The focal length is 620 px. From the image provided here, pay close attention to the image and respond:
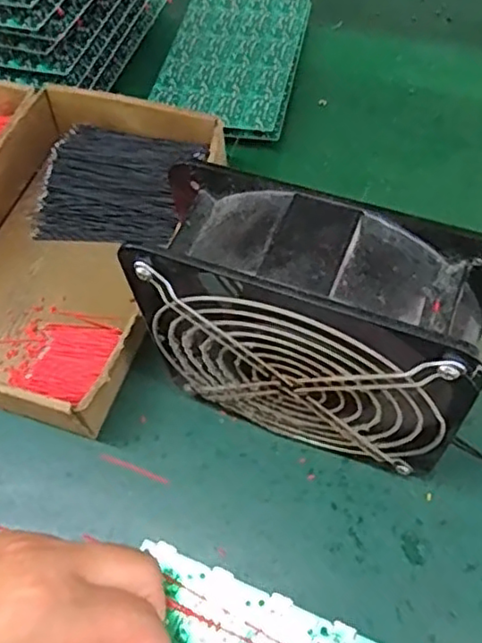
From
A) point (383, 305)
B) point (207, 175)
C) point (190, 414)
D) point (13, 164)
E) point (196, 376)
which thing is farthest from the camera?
point (13, 164)

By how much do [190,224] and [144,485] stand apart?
0.16 meters

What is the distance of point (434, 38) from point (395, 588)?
45.4cm

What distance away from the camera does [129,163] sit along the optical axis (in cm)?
44.4

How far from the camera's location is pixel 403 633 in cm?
30.8

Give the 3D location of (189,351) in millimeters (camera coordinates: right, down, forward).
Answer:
(-25, 14, 307)

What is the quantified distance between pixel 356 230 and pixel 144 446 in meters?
0.19

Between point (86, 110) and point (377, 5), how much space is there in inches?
12.02

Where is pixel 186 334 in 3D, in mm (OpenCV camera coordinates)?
(-25, 6, 287)

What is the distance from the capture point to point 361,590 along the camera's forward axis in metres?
0.32

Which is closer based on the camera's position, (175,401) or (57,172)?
(175,401)

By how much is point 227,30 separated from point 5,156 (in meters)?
0.22

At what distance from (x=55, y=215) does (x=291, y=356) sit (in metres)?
0.25

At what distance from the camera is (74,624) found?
0.20 m

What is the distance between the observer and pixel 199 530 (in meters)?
0.34

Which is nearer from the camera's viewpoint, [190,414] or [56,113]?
[190,414]

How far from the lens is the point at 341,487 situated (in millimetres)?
343

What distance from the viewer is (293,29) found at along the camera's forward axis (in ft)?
1.70

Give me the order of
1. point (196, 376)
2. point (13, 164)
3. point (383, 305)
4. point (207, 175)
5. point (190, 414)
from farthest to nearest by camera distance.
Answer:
1. point (13, 164)
2. point (190, 414)
3. point (196, 376)
4. point (207, 175)
5. point (383, 305)

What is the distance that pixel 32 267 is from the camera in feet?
1.41

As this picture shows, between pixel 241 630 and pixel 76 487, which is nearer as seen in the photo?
pixel 241 630

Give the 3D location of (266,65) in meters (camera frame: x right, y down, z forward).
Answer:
(0.020, -0.208, 0.494)

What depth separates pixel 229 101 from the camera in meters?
0.48
